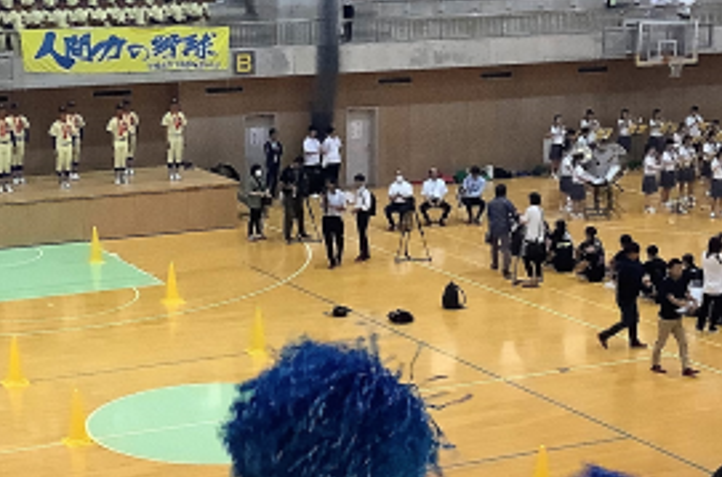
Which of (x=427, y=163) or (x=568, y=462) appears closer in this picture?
(x=568, y=462)

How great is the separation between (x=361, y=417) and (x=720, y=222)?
2669 centimetres

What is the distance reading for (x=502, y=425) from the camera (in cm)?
1613

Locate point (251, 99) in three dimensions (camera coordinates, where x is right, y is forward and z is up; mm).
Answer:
(-2277, 31833, 2881)

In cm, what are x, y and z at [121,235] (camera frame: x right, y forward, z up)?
(-431, 2733, 5)

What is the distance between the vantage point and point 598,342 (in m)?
19.7

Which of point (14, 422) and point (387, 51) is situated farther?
point (387, 51)

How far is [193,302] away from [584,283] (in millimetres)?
5879

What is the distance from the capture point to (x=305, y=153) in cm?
3082

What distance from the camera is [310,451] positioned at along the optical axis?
244 centimetres

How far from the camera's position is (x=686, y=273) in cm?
1917

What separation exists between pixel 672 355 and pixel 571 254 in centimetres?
469

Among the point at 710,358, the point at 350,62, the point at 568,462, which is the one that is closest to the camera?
the point at 568,462

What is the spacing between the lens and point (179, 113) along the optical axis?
29.8m

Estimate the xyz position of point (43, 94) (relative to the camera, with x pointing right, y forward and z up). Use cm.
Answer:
(-618, 2960, 281)

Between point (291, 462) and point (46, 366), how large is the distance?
54.0 ft

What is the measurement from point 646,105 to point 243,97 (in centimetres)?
1018

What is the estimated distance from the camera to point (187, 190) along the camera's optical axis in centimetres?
2800

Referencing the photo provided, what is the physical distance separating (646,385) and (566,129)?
16792mm

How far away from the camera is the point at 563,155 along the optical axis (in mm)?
29593

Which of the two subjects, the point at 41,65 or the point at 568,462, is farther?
the point at 41,65

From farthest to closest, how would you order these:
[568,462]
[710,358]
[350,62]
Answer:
[350,62]
[710,358]
[568,462]

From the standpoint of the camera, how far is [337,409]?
244 centimetres
